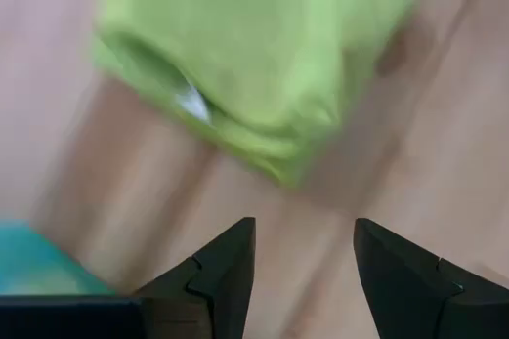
### move needed by the fingertips to reach the looped green cloth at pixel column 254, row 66, gripper frame
Answer in mm. Return JSON. Use signs: + is right and down and forward.
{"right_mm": -27, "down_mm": -54, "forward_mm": 107}

